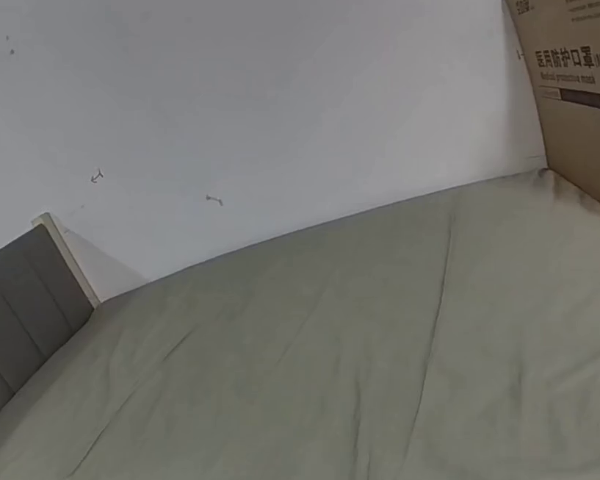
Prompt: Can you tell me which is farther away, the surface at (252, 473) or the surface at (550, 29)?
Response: surface at (550, 29)

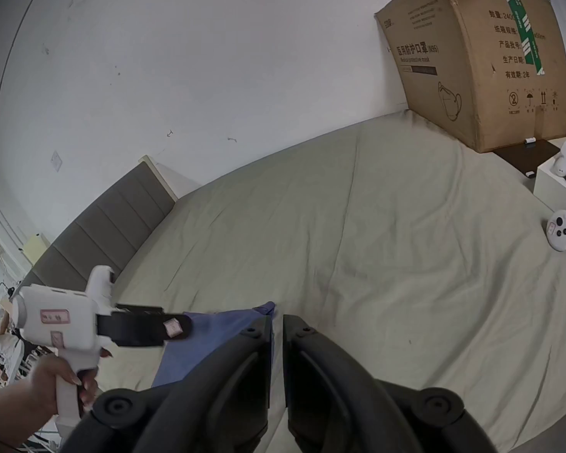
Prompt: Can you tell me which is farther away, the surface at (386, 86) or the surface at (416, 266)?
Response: surface at (386, 86)

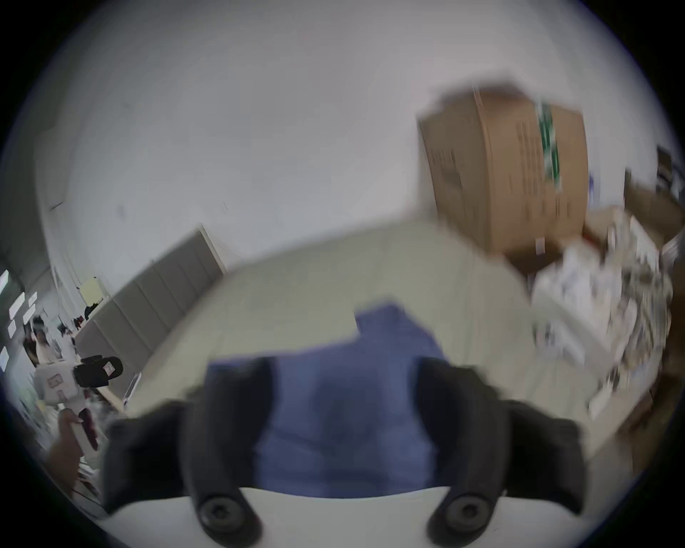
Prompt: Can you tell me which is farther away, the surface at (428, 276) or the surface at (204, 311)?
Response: surface at (204, 311)

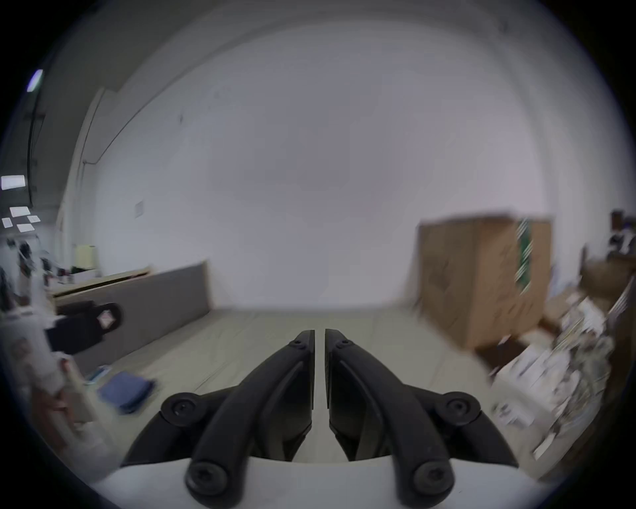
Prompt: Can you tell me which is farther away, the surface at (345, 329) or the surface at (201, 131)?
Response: surface at (201, 131)

